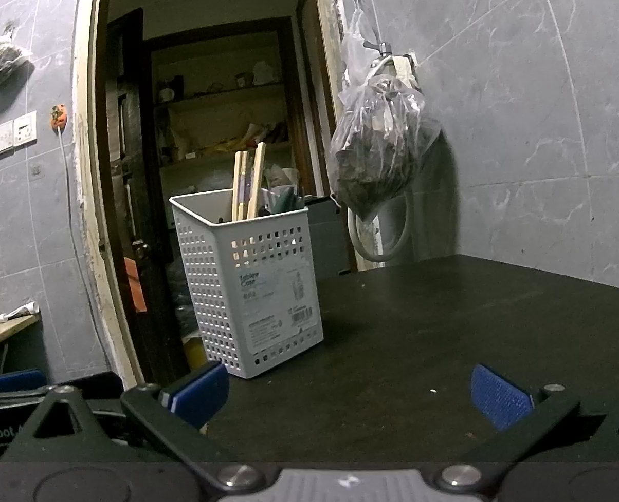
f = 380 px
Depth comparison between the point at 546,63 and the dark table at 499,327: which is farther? The point at 546,63
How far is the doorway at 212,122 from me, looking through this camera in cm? About 213.2 centimeters
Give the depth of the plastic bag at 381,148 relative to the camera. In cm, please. About 68.5 centimeters
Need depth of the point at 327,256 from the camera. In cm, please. About 139.9 centimeters
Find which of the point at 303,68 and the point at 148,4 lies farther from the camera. The point at 303,68
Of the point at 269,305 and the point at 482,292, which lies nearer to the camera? The point at 269,305
